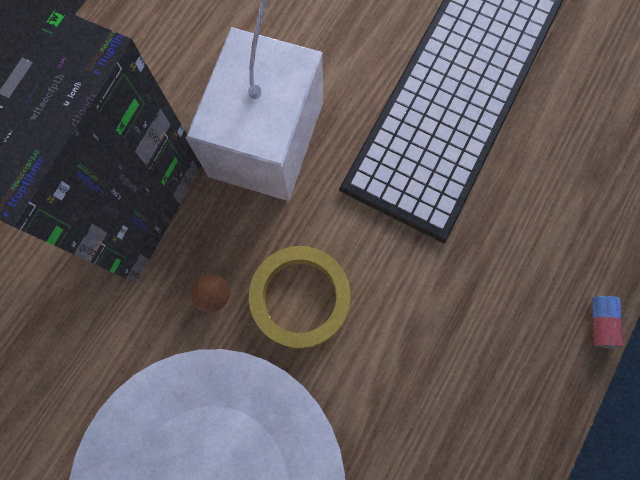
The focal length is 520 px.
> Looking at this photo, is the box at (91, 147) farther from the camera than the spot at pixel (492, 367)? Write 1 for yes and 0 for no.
0
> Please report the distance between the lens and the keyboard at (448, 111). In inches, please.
Around 23.2 inches
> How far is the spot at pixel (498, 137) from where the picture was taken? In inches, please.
Around 23.6 inches
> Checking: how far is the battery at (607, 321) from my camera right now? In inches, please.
Around 20.6 inches
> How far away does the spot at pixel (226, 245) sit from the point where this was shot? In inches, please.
Around 22.4 inches
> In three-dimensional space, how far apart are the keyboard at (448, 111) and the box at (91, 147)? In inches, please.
Around 15.2 inches
